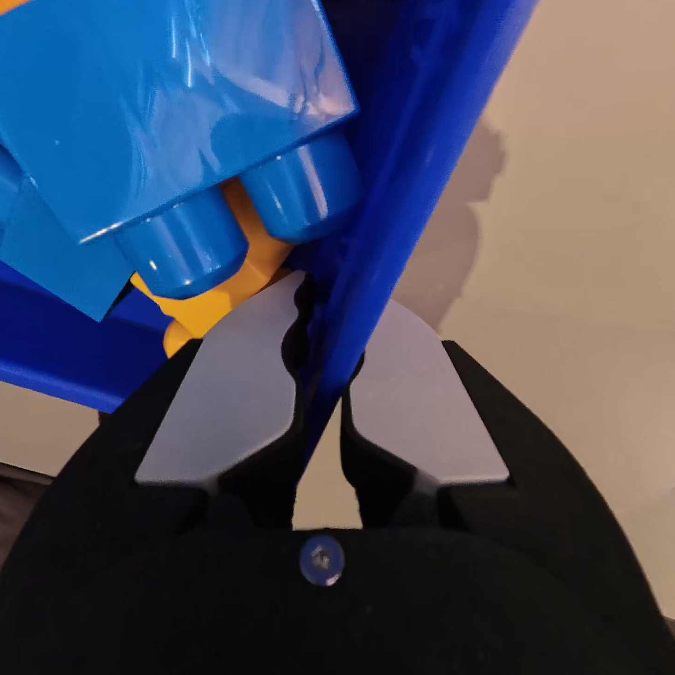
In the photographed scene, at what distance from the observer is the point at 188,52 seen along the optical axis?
0.216ft

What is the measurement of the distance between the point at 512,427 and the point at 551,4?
132 millimetres

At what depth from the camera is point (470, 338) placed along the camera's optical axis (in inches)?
7.89

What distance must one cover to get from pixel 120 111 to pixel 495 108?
0.409 ft

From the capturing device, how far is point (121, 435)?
0.07 metres

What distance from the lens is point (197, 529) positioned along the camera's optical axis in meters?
0.06

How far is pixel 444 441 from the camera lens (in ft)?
0.24

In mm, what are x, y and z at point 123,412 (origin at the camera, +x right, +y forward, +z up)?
(-44, 77, -15)

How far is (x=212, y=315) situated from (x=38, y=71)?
0.272 feet

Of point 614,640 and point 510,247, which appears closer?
point 614,640

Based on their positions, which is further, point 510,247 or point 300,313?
point 510,247

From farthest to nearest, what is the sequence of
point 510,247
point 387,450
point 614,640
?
1. point 510,247
2. point 387,450
3. point 614,640

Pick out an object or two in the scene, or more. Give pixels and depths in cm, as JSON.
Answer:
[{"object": "pale tabletop", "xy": [629, 191], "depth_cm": 14.5}, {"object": "blue two-stud block", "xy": [153, 85], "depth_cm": 6.8}]

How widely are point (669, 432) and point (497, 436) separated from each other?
0.22m

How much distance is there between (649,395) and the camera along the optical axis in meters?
0.21

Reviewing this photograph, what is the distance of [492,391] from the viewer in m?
0.08

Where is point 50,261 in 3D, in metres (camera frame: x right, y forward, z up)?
(-0.102, 0.128, 0.028)

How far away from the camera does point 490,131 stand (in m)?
0.14
